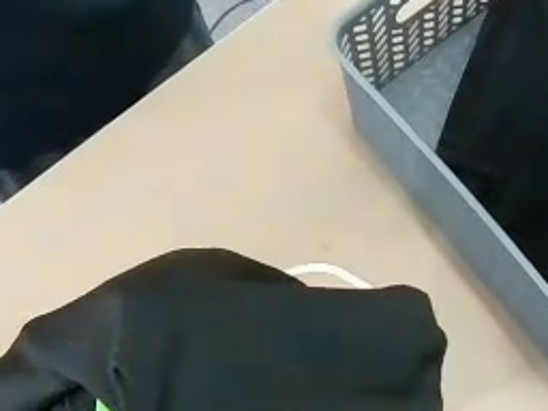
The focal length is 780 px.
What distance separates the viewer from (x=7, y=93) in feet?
2.230

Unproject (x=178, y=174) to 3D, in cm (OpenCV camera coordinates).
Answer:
(-7.9, -2.6, 64.0)

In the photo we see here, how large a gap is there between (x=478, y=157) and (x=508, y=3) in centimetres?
12.6

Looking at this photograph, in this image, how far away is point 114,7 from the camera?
0.679 meters

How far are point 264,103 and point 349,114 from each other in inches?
2.88

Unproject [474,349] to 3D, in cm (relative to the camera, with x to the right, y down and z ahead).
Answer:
(15.2, 10.8, 56.3)

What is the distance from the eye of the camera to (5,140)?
737 mm

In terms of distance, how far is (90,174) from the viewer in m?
0.649

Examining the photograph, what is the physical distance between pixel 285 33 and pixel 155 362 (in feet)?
1.907

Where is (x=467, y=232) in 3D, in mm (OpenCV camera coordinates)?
(135, 19, 526)

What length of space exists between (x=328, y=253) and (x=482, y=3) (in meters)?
0.254

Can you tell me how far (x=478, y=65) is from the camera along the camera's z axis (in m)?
0.592

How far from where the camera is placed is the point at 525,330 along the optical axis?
1.836ft

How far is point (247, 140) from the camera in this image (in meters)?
0.643

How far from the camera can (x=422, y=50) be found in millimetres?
632

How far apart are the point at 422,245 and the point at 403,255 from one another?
0.68 inches

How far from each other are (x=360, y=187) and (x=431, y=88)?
103 millimetres

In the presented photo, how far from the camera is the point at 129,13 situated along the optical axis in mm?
702
